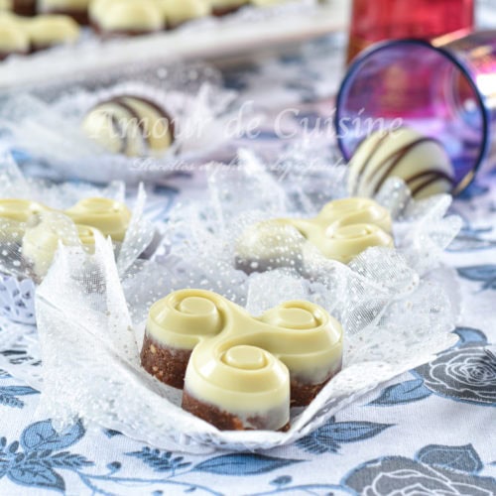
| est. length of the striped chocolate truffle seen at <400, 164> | 3.1 cm |
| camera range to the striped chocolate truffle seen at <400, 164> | 44.0 cm |
